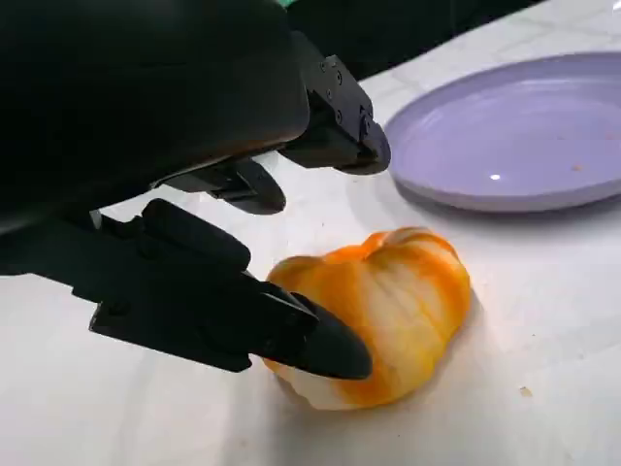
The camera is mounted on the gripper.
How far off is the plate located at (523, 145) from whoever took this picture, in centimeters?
27.8 cm.
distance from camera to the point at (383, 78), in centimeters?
52.2 cm.
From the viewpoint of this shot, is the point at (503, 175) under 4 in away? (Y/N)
N.
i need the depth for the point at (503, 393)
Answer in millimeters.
152 mm.
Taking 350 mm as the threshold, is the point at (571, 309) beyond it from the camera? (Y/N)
N.
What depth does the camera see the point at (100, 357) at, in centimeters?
25.3 cm.
